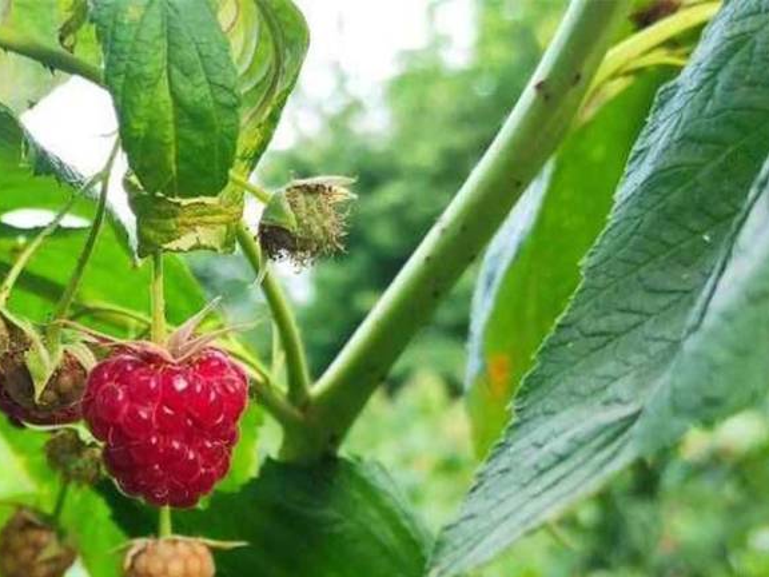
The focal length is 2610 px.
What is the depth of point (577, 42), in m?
0.33
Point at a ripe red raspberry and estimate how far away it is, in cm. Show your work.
Position in the image: (166, 420)
Edge pixels: (142, 343), (192, 505)
Apparent size = √((192 − 142)² + (505 − 343)²) = 170 px
Real size ≈ 1.9 cm
Distance = focal length × real size ÷ apparent size = 2610 × 1.9 ÷ 170 = 29.2 cm
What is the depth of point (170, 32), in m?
0.26
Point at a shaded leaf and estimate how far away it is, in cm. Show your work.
Position in the image: (544, 255)
Edge pixels: (475, 446), (652, 70)
Apparent size = √((652 − 475)² + (446 − 70)²) = 416 px
Real size ≈ 6.3 cm
Distance = focal length × real size ÷ apparent size = 2610 × 6.3 ÷ 416 = 39.5 cm
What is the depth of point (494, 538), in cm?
25.7
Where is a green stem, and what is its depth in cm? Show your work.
Position in the image: (83, 255)
Edge pixels: (50, 346), (118, 143)
Apparent size = √((118 − 50)² + (346 − 143)²) = 214 px
Real size ≈ 2.4 cm
Distance = focal length × real size ÷ apparent size = 2610 × 2.4 ÷ 214 = 29.3 cm
